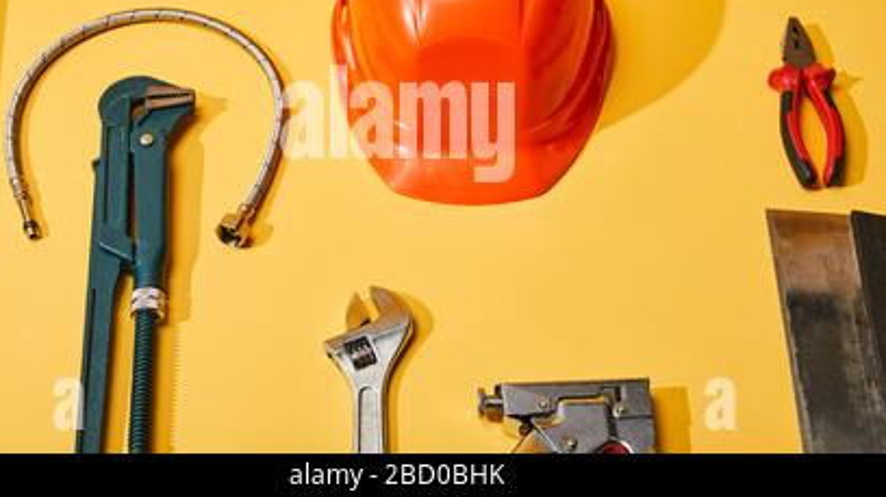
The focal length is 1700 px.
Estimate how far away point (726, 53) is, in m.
1.55
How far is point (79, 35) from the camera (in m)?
1.57
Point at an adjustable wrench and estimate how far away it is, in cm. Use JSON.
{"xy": [372, 363], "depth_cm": 140.9}
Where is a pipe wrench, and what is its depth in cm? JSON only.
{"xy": [129, 244], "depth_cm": 144.9}
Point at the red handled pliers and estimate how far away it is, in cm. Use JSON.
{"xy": [821, 98], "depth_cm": 150.1}
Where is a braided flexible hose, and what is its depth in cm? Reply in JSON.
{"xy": [133, 18], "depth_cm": 157.7}
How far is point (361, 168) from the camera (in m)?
1.51
